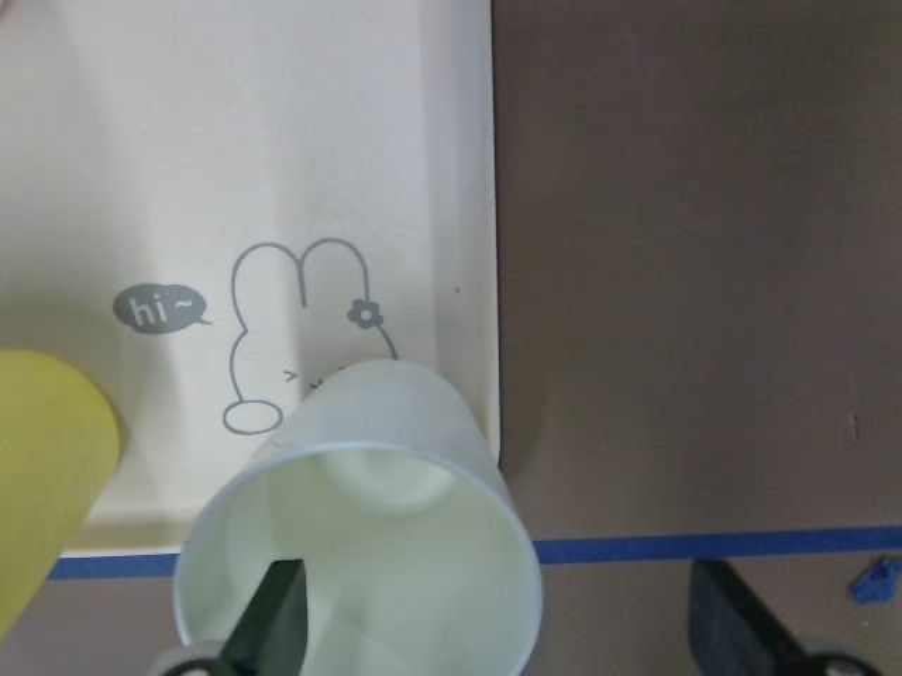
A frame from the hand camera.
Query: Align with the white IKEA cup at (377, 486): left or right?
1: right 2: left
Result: 2
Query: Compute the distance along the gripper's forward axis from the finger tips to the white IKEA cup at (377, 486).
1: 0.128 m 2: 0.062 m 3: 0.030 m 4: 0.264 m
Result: 2
